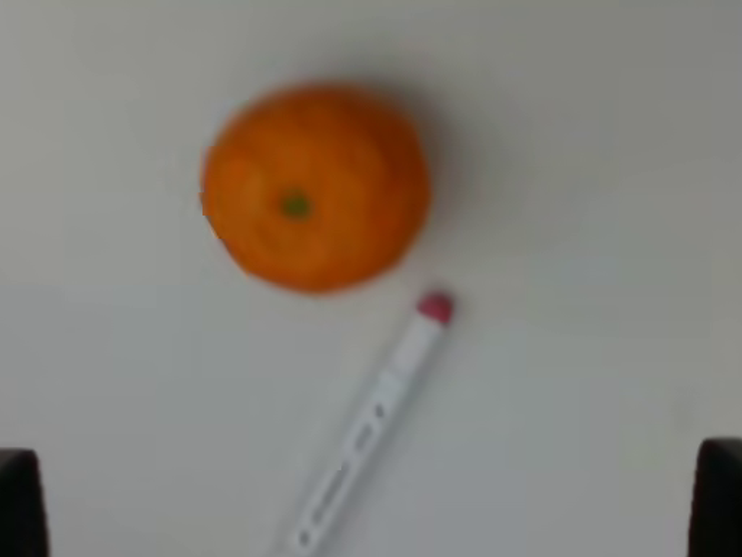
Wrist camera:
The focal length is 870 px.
Question: Robot self-check: advance 20 cm in gripper direction; still short of the orange?
Answer: no

Question: Is the orange to the gripper's left or to its right?
Answer: left

